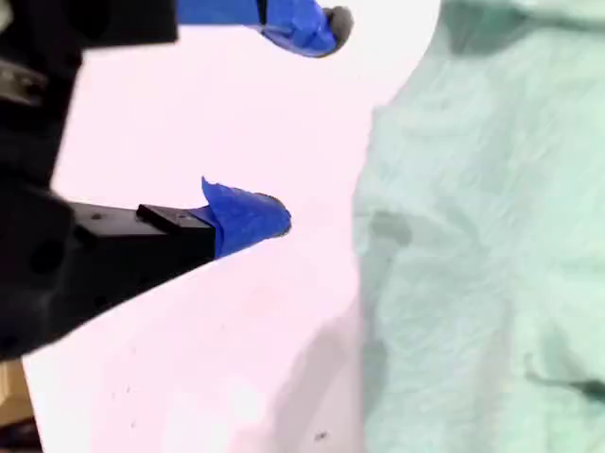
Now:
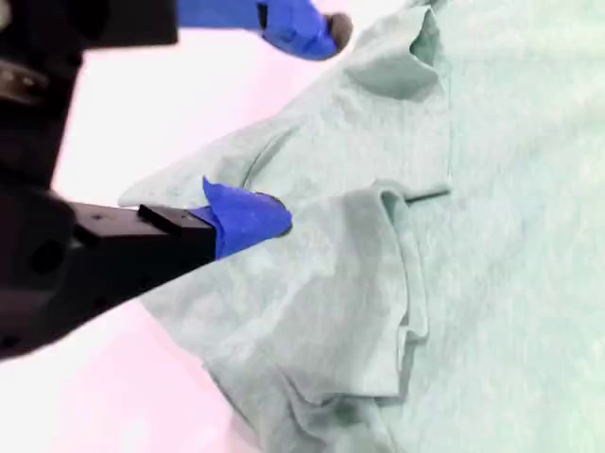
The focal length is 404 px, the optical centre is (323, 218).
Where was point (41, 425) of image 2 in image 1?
[215, 274]
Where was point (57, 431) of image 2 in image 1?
[231, 282]
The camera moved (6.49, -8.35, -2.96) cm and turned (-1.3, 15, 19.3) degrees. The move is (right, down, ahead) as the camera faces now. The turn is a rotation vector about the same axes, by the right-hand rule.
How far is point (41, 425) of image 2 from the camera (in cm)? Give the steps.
In image 1: (215, 274)
Lens distortion: too large to triangulate
Estimated depth ≈ 28.2 cm
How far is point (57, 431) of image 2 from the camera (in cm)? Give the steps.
In image 1: (231, 282)
Lens distortion: too large to triangulate
Estimated depth ≈ 26.9 cm
